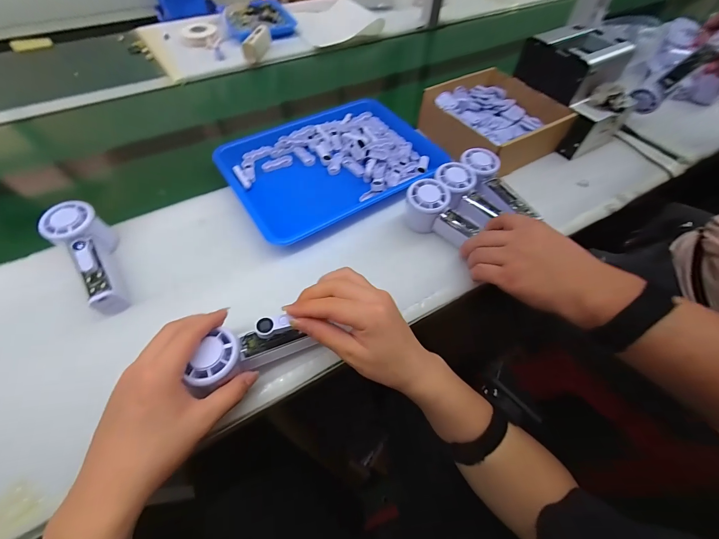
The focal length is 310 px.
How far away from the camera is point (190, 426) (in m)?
0.247

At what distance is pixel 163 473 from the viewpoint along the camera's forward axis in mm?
229

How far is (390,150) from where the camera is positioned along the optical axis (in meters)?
0.534

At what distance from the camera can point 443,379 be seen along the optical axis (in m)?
0.309

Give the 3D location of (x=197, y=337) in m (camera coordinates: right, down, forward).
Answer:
(-0.147, 0.061, 0.277)

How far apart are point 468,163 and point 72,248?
538 mm

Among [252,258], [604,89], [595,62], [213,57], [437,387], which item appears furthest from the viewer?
[213,57]

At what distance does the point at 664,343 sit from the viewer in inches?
9.51

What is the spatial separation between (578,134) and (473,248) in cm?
36.5

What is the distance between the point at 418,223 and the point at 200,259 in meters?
0.320

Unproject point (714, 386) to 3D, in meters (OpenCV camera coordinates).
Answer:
(0.260, 0.086, 0.224)

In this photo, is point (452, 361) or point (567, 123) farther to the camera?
point (452, 361)

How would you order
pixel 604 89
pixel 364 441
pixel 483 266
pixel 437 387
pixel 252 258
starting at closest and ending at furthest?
pixel 437 387, pixel 483 266, pixel 252 258, pixel 604 89, pixel 364 441

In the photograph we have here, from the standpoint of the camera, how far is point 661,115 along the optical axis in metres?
0.812

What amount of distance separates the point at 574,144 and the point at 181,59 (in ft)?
2.866

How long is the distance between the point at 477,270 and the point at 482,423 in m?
0.166

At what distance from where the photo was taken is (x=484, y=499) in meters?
0.330

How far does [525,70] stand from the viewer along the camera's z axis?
0.564 meters

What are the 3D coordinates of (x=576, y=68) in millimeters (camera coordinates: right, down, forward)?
(352, -328, 497)

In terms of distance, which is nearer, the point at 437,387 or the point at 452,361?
the point at 437,387

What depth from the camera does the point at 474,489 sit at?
1.096 ft

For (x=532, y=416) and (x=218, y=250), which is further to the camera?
(x=218, y=250)

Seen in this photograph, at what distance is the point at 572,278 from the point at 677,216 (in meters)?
0.595
